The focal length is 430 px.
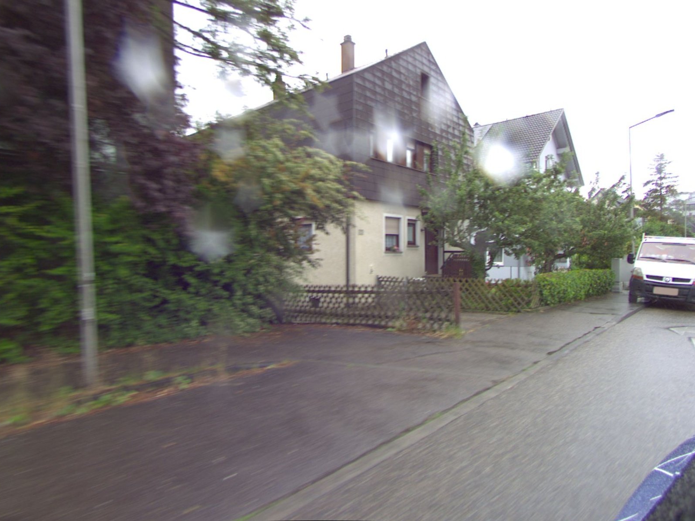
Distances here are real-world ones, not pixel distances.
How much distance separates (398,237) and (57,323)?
1181cm

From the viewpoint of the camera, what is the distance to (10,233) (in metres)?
5.00

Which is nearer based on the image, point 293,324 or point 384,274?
point 293,324

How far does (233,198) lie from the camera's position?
7.45 m

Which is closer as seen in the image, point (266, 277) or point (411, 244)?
point (266, 277)

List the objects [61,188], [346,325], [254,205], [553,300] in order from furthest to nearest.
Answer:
1. [553,300]
2. [346,325]
3. [254,205]
4. [61,188]

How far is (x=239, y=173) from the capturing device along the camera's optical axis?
745cm

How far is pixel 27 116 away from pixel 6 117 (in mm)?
185

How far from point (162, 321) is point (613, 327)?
29.3 feet

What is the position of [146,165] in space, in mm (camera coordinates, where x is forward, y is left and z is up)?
(5129, 2466, 1125)

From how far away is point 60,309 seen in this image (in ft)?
17.2

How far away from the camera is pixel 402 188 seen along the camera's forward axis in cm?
1530

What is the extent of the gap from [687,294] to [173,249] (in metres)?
14.4

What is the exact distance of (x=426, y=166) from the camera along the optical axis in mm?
17354

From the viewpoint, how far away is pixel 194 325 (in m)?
6.78

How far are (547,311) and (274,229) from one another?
23.4 ft

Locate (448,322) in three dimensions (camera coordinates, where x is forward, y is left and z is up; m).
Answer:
(8.08, -1.86, -1.09)

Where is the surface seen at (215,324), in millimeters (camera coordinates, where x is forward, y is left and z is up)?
(7244, 2260, -1061)

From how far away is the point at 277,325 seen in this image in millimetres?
9957

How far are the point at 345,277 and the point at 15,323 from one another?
32.1 ft

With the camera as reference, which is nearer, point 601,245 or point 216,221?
point 216,221

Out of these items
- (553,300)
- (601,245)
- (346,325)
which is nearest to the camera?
(346,325)

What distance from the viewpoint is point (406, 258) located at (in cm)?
1581
